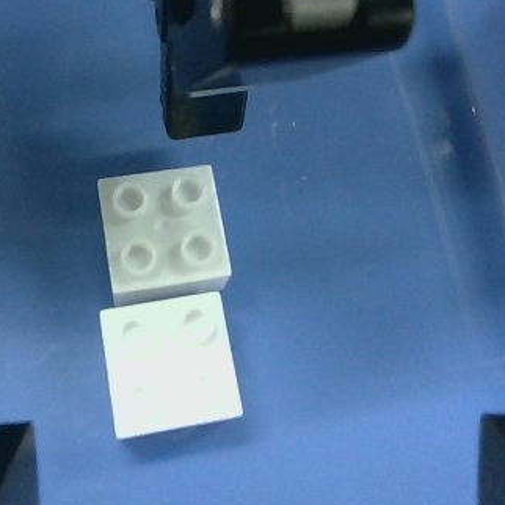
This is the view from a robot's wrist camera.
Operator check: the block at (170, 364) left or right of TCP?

Left

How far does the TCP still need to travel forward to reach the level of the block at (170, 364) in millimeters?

26 mm

